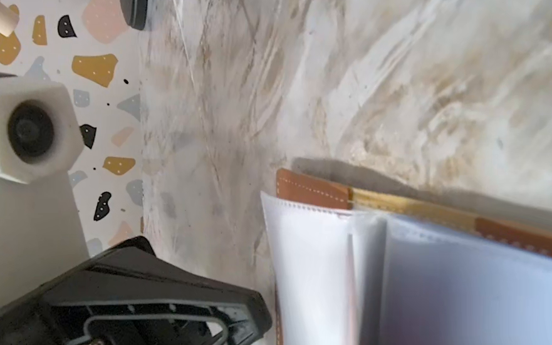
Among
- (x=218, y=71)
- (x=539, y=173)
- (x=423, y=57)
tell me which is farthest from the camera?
(x=218, y=71)

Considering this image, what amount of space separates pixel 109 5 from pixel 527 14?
648 mm

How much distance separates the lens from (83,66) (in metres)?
0.65

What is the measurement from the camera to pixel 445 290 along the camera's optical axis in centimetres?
8.7

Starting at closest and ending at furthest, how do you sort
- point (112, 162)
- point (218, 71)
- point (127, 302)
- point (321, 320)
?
point (321, 320), point (127, 302), point (218, 71), point (112, 162)

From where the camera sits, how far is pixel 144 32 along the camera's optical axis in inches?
21.40

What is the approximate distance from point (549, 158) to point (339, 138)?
7.7 centimetres

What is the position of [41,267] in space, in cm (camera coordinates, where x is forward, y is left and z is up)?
(19.1, 9.5, -3.8)

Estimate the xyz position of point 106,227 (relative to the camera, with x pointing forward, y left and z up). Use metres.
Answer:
(0.682, 0.247, -0.083)

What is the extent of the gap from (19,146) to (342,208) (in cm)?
12.0

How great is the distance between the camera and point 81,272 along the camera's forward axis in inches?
7.08

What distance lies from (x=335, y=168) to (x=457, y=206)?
5.7cm

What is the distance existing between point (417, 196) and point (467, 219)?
0.02 metres

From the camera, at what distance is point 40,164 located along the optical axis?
17.8 centimetres

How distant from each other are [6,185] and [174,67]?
0.750 ft

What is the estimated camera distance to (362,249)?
0.11m

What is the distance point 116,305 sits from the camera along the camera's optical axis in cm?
16.7

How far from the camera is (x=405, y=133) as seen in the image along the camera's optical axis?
0.11 meters

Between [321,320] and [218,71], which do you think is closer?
[321,320]

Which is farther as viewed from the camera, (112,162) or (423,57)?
(112,162)

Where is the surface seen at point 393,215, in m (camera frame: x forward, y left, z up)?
(0.105, -0.031, -0.010)

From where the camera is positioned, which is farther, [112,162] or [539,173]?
[112,162]

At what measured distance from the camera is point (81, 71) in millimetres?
647
